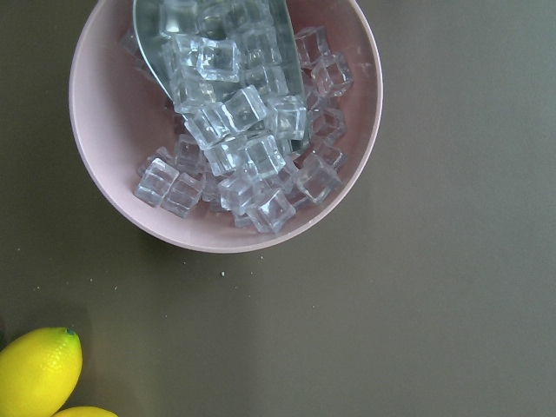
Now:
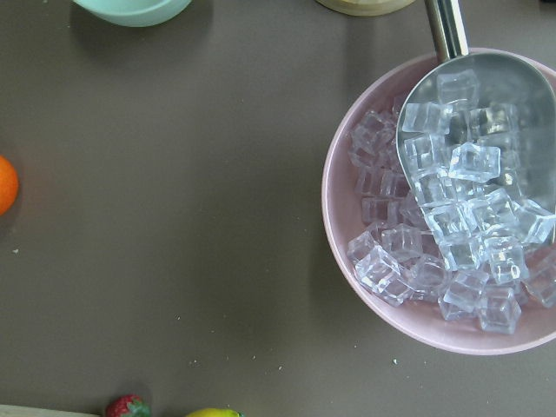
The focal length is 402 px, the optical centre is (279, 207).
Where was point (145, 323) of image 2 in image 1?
out of view
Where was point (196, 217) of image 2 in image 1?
[24, 151]
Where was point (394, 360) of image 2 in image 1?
[222, 273]
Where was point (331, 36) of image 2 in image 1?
out of view
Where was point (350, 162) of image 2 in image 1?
[145, 78]
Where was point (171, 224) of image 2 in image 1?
[2, 159]
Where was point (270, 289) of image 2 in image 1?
[101, 215]
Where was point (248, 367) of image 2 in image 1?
[86, 289]
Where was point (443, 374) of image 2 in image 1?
[270, 283]
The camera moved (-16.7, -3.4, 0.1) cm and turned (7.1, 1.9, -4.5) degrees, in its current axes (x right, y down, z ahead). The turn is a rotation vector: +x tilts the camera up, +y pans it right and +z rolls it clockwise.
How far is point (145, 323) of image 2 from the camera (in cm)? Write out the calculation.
Same point in image 1: out of view, so can't triangulate
Depth ≈ 35.4 cm
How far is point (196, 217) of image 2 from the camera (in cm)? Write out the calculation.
Same point in image 1: (24, 151)
Lens distortion: small
Without the rotation = (24, 151) rotated by (-7.1, -1.9, 4.5) degrees = (12, 180)
Disparity in x = 12 - 196 = -184 px
Pixels from centre = 12 - 279 = -267 px
Depth = (focal length · move right - pixels from centre · move ahead) / disparity = (402 · (-16.7) - (-267) · 0.1) / (-184) = (-6713.4 - (-26.7)) / (-184) = -6686.7 / (-184) = 36.3 cm
